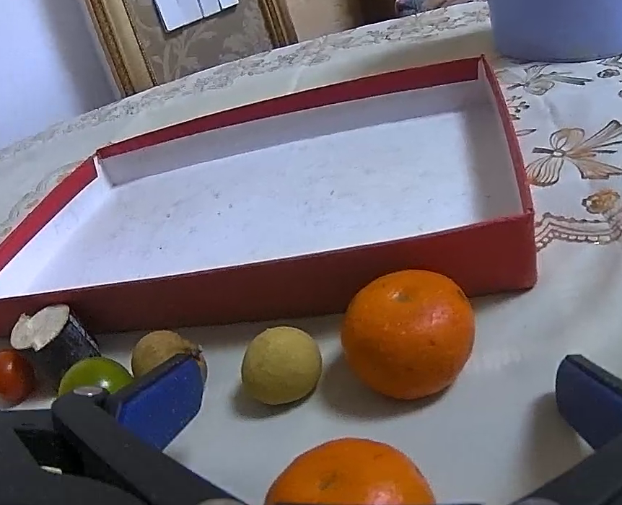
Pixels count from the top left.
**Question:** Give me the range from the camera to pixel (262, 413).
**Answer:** I'd say 186 millimetres.

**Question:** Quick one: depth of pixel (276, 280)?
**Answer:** Estimated at 206 millimetres.

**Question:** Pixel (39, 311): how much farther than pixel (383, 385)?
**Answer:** Roughly 86 millimetres.

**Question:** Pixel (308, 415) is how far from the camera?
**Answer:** Close to 179 millimetres.

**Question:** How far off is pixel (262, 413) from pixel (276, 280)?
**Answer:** I'd say 51 millimetres.

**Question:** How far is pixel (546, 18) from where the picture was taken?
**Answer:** Around 366 millimetres.

